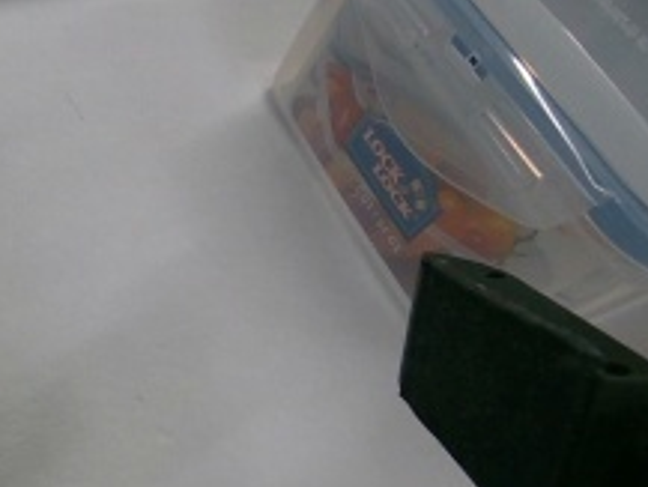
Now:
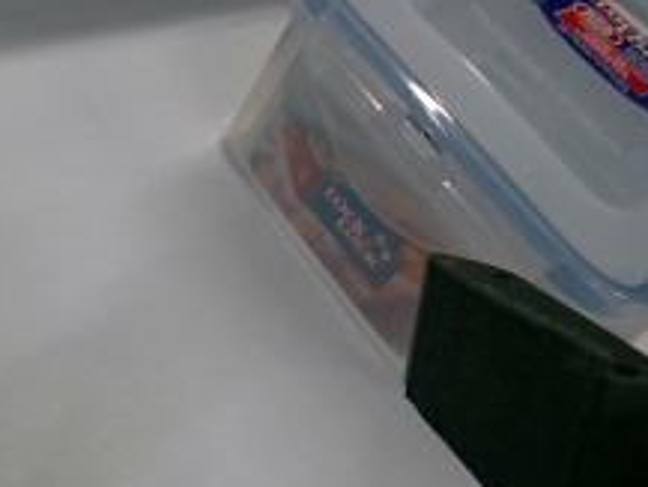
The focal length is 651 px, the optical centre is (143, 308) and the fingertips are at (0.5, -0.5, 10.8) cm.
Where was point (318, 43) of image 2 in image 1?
out of view
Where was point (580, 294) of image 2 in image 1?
[642, 247]
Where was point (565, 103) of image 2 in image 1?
[646, 49]
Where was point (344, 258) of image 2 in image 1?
[378, 209]
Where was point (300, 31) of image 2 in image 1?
out of view
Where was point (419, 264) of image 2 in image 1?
[457, 212]
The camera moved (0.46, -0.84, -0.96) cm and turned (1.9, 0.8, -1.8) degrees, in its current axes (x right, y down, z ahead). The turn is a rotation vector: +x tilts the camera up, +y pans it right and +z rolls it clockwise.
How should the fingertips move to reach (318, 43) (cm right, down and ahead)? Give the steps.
In image 1: out of view, so can't triangulate
Depth ≈ 17.5 cm
Right of the camera = (x - centre x) * depth / focal length = (318 - 143) * 17.5 / 651 = 4.7 cm
Down from the camera = (y - centre y) * depth / focal length = (43 - 308) * 17.5 / 651 = -7.1 cm
From the fingertips = (right, down, depth) - fingertips = (4.7, -7.1, 17.5) - (0.5, -0.5, 10.8) = (4.2, -6.6, 6.7) cm
Would the fingertips close on that exact spot? no
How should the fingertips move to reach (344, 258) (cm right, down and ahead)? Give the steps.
In image 1: (378, 209)
Lens distortion: small
Corrected for the turn = (378, 209) rotated by (-1.9, -0.8, 1.8) degrees = (369, 239)
Disparity in x = 369 - 344 = 25 px
Pixels from centre = 369 - 143 = 226 px
Depth = (focal length * move right - pixels from centre * move ahead) / disparity = (651 * 0.46 - 226 * (-0.96)) / 25 = (299.46 - (-216.96)) / 25 = 516.42 / 25 = 20.7 cm
Right of the camera = (x - centre x) * depth / focal length = (344 - 143) * 20.7 / 651 = 6.4 cm
Down from the camera = (y - centre y) * depth / focal length = (258 - 308) * 20.7 / 651 = -1.6 cm
From the fingertips = (right, down, depth) - fingertips = (6.4, -1.6, 20.7) - (0.5, -0.5, 10.8) = (5.9, -1.1, 9.9) cm
Would the fingertips close on that exact spot? no
